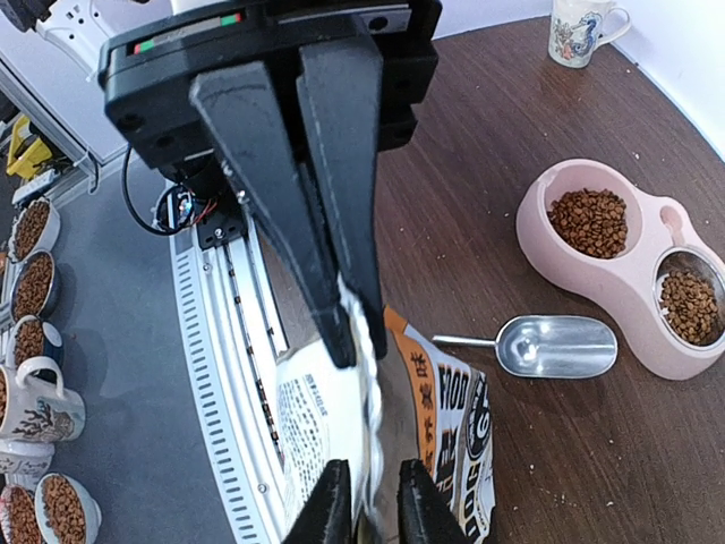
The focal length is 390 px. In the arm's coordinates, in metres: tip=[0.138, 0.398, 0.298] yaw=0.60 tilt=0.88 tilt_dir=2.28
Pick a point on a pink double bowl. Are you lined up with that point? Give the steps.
Pink double bowl: at (663, 244)
Going straight down, the gripper lands at: (414, 452)
Offset right in the picture ≈ 0.291 m
Offset up in the picture ≈ 0.177 m
Picture right, in the arm's axes = (cos(yaw), sin(yaw)) = (cos(0.60), sin(0.60)) = (0.825, 0.565)
Picture up, in the arm's axes = (-sin(yaw), cos(yaw)) = (-0.565, 0.825)
Move = offset right × picture right + offset up × picture up = 0.291 × (0.825, 0.565) + 0.177 × (-0.565, 0.825) = (0.140, 0.310) m
Target = tip + move = (0.138, 0.398) + (0.140, 0.310) = (0.278, 0.708) m
Length of the move = √(0.140² + 0.310²) = 0.340 m
Lined up (within 0.02 m)? 0.340 ≥ 0.02, so no
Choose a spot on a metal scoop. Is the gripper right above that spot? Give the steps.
Metal scoop: at (537, 346)
Going straight down, the gripper lands at: (414, 452)
Offset right in the picture ≈ 0.123 m
Offset up in the picture ≈ 0.090 m
Picture right, in the arm's axes = (cos(yaw), sin(yaw)) = (cos(0.60), sin(0.60)) = (0.825, 0.565)
Picture up, in the arm's axes = (-sin(yaw), cos(yaw)) = (-0.565, 0.825)
Move = offset right × picture right + offset up × picture up = 0.123 × (0.825, 0.565) + 0.090 × (-0.565, 0.825) = (0.051, 0.144) m
Target = tip + move = (0.138, 0.398) + (0.051, 0.144) = (0.189, 0.542) m
Length of the move = √(0.051² + 0.144²) = 0.153 m
Lined up (within 0.02 m)? 0.153 ≥ 0.02, so no
